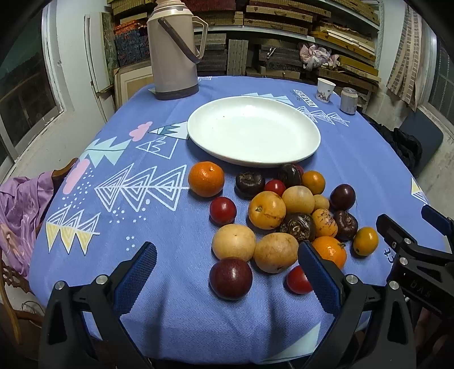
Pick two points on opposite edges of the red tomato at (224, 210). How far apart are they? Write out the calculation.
Physical size ≈ 3.0 cm
Edges: (209, 210), (236, 210)
Size in pixels = 236 - 209 = 27 px
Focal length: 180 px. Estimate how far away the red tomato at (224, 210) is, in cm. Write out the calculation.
Distance from the camera = focal length * physical size / size in pixels = 180 * 3.0 / 27 = 20.0 cm
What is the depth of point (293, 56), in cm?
104.8
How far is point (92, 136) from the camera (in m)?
1.075
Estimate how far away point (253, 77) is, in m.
0.646
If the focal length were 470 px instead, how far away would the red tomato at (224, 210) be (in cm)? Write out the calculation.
Distance from the camera = focal length * physical size / size in pixels = 470 * 3.0 / 27 = 52.2 cm
